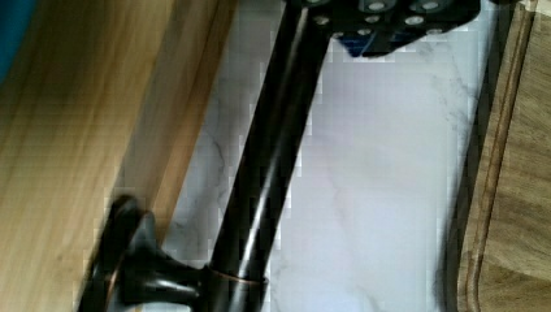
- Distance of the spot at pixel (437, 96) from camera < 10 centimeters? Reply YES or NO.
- NO
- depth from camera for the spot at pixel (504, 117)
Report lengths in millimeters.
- Somewhere near 246 millimeters.
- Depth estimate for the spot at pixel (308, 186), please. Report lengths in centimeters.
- Around 24.4 centimeters.
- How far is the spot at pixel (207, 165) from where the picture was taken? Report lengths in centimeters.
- The camera is 24.0 centimeters from the spot at pixel (207, 165).
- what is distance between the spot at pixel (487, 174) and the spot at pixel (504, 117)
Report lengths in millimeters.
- Just about 37 millimeters.
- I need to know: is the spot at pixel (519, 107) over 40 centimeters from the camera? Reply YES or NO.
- NO
